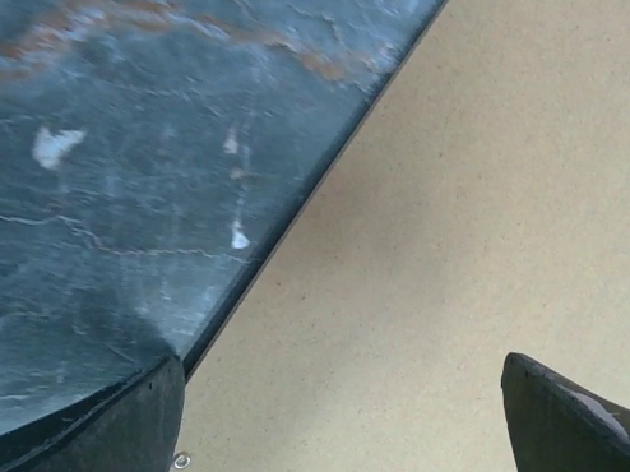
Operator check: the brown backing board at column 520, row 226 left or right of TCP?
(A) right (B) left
(A)
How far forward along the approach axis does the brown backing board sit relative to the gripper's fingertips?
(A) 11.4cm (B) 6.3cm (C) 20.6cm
(B)
